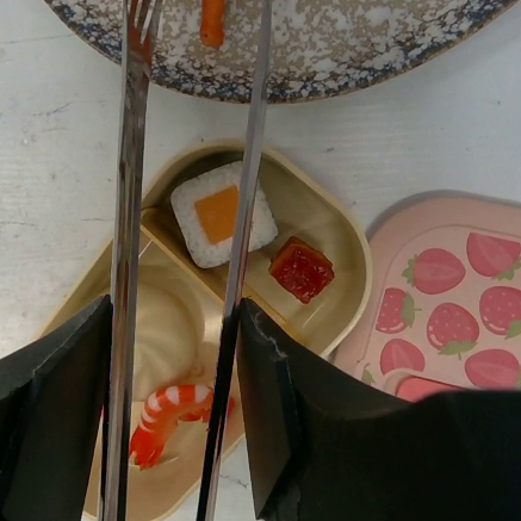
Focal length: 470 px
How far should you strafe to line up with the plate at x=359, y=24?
right: 77 millimetres

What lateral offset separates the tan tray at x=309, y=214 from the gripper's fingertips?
right: 59 millimetres

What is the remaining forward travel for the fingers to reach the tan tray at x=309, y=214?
about 72 millimetres

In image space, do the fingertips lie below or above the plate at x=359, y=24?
below

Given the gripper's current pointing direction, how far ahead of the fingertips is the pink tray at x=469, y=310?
about 33 millimetres

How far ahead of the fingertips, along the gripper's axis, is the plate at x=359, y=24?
about 125 millimetres

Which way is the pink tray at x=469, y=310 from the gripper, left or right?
right

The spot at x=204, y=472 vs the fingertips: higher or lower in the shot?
lower

